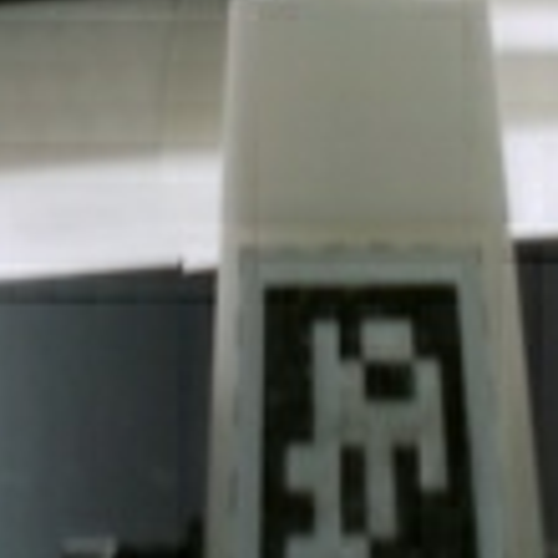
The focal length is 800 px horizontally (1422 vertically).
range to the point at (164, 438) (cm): 27.9
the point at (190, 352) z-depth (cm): 25.5
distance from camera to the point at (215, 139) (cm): 16.7
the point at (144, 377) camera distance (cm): 26.2
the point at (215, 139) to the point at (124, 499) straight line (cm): 15.3
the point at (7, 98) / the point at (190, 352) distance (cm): 9.1
